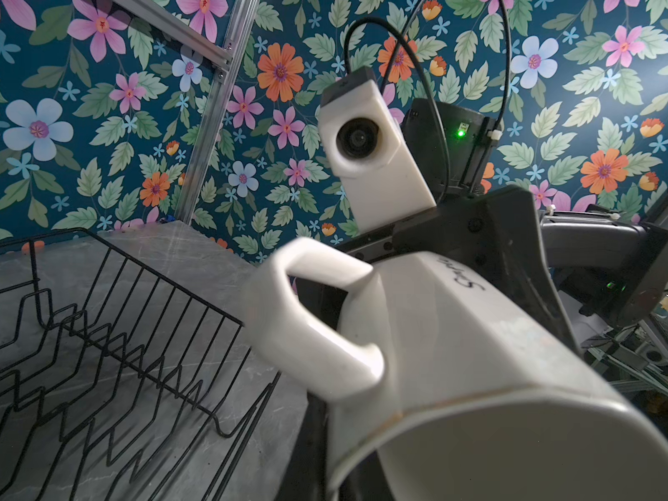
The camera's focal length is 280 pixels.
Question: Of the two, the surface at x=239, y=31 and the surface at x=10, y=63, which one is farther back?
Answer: the surface at x=239, y=31

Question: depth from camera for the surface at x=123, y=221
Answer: approximately 64.2 cm

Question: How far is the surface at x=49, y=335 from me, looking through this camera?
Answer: approximately 36.1 cm

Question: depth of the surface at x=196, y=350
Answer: approximately 45.2 cm

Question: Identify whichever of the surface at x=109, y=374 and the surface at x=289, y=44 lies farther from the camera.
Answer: the surface at x=289, y=44

